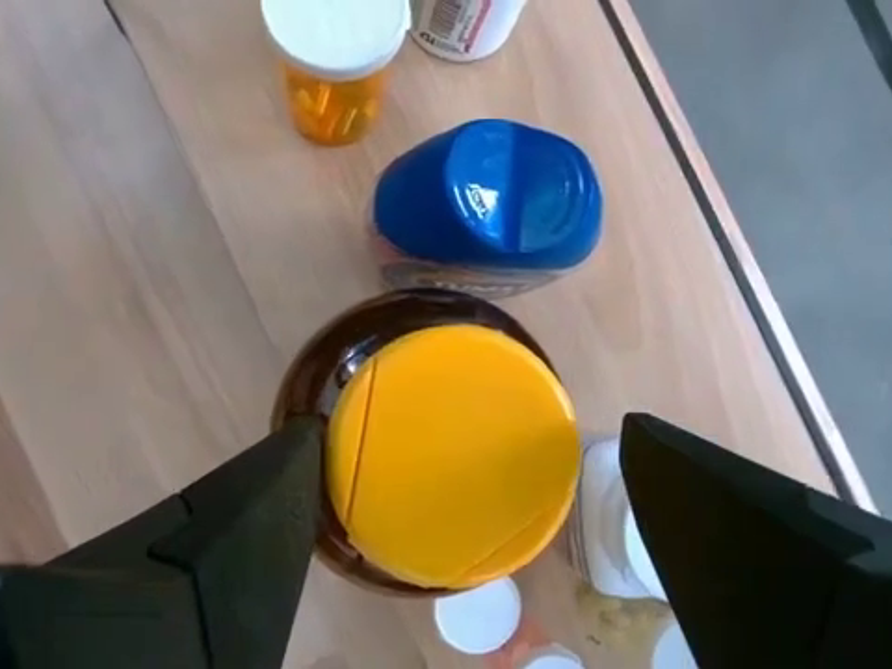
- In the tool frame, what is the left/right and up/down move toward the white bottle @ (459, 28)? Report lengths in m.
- Right by 0.003 m, then up by 0.086 m.
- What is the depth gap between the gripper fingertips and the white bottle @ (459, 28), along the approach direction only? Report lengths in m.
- About 0.167 m.
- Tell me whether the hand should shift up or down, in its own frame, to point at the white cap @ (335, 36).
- Up.
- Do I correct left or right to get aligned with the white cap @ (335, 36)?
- Left.
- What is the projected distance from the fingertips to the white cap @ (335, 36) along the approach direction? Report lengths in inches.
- About 4.0 in.
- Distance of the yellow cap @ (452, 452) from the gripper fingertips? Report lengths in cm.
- About 1.4 cm.
